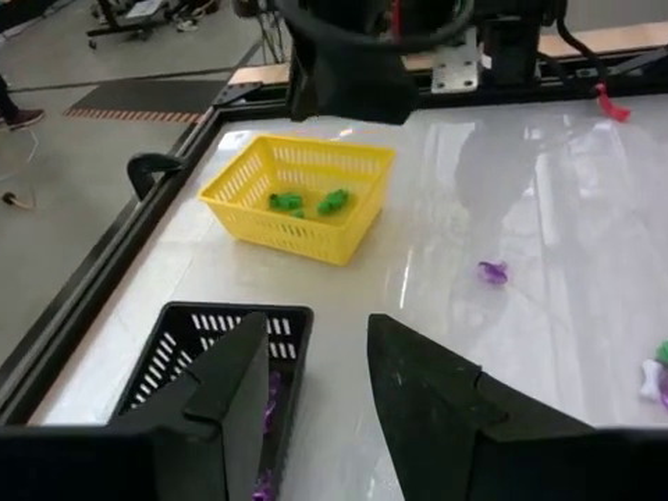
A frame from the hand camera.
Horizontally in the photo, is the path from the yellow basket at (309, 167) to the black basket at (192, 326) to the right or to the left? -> left
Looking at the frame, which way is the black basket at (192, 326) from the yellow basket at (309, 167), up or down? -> down
